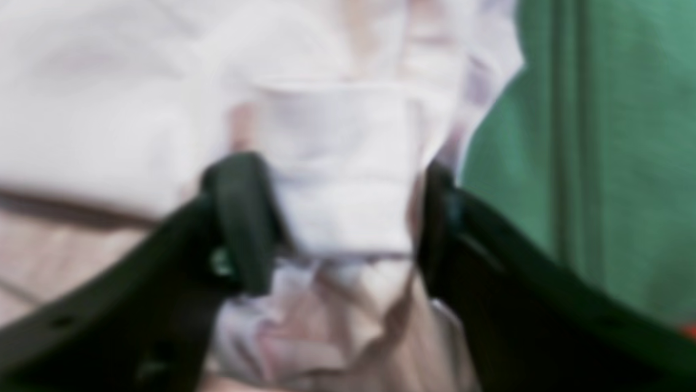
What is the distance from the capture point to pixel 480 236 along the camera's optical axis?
0.249 ft

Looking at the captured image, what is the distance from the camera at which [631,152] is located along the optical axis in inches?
3.96

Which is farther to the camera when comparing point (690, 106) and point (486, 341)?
point (690, 106)

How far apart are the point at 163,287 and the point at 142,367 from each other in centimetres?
1.6

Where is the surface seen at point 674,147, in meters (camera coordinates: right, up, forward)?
(0.094, 0.014, 0.098)

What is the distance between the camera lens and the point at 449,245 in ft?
0.272

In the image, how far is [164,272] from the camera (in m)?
0.069

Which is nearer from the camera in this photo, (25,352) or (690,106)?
(25,352)

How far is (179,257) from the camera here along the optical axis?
0.074 meters

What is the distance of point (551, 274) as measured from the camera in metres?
0.064

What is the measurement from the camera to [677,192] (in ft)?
0.319

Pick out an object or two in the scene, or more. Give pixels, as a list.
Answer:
- t-shirt (338, 169)

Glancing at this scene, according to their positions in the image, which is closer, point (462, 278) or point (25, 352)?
point (25, 352)

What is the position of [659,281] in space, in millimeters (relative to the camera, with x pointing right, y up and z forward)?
(89, -24, 96)

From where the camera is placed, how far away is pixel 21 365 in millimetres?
44

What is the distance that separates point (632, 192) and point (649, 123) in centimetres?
2.1
